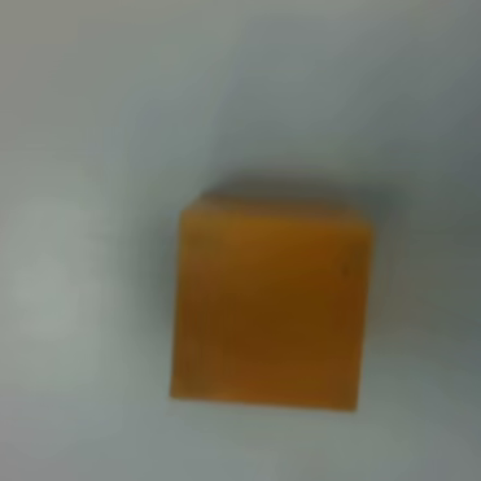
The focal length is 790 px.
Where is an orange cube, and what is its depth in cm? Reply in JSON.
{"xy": [270, 304], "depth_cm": 16.6}
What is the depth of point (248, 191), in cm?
21.3
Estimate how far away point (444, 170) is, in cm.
21.1
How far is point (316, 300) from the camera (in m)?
0.166
